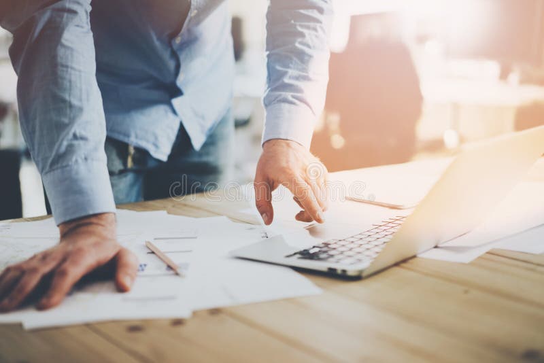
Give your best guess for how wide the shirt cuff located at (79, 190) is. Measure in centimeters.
Looks like 9.8 centimeters.
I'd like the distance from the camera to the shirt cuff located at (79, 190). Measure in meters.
Approximately 1.157 meters.
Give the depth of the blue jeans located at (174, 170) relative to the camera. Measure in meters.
Its depth is about 1.770 meters.
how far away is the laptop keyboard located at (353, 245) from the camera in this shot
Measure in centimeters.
Approximately 115.0 centimeters.
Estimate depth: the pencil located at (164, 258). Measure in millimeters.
The depth is 1110 millimeters.
